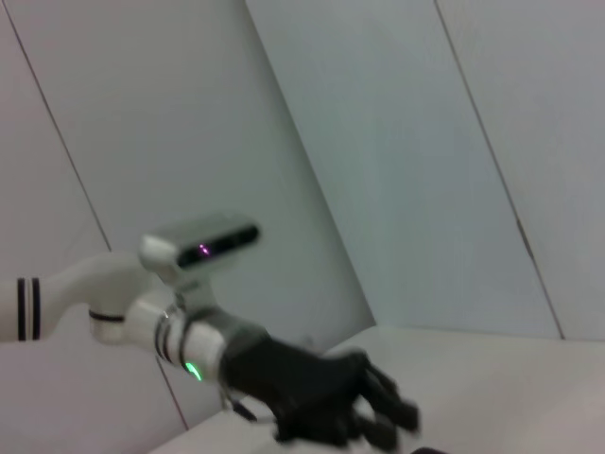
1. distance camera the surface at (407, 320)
Roughly 94.6 cm.
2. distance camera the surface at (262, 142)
Roughly 102.2 cm.
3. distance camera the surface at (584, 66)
Roughly 56.0 cm.
